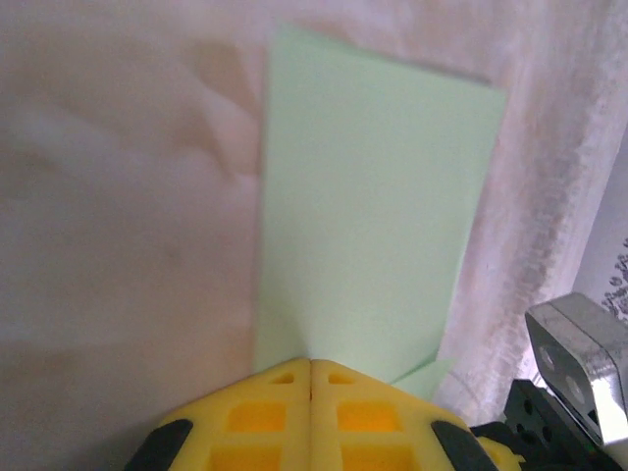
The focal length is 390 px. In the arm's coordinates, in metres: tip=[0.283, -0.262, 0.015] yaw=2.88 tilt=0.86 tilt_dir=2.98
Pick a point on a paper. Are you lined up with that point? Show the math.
Paper: pixel (380, 142)
Going straight down, the gripper lands at: (303, 375)
Error right in the picture ≈ 0.025 m
Error up in the picture ≈ 0.054 m
Picture right, in the arm's axes = (cos(yaw), sin(yaw)) = (cos(2.88), sin(2.88)) = (-0.966, 0.259)
Picture up, in the arm's axes = (-sin(yaw), cos(yaw)) = (-0.259, -0.966)
Move = error right × picture right + error up × picture up = 0.025 × (-0.966, 0.259) + 0.054 × (-0.259, -0.966) = (-0.038, -0.046) m
Goal = tip + move = (0.283, -0.262) + (-0.038, -0.046) = (0.245, -0.308) m
Distance to move = √((-0.038)² + (-0.046)²) = 0.060 m
Lined up (within 0.02 m)? 0.060 ≥ 0.02, so no
